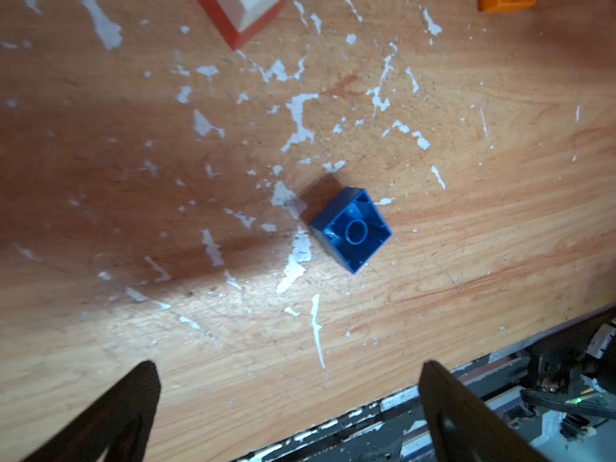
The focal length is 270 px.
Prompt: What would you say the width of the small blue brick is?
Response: 3.6 cm

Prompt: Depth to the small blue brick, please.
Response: 15.0 cm

